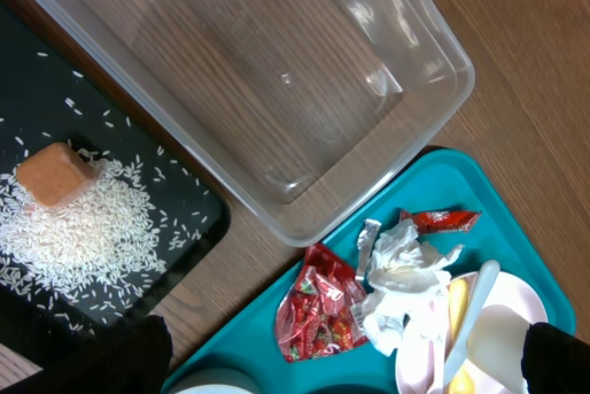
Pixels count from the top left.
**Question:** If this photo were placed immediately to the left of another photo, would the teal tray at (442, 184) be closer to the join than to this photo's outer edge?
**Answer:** yes

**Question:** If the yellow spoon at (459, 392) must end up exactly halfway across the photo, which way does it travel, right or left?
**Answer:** left

